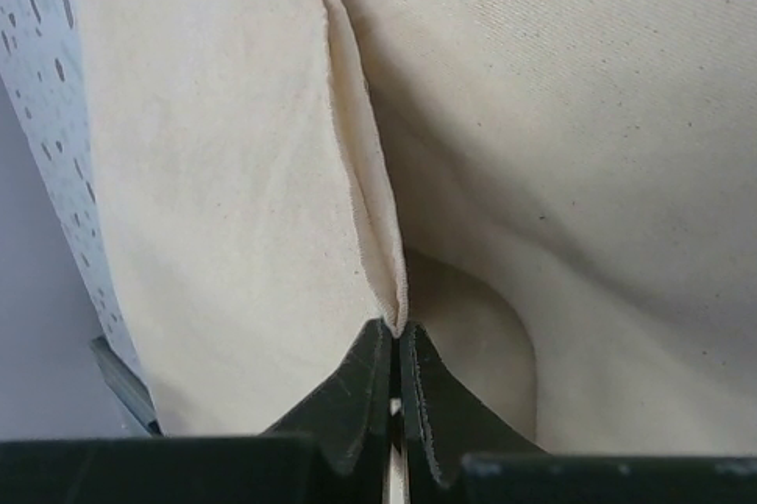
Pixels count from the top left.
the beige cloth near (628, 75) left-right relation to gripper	right
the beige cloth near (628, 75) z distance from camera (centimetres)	13.0
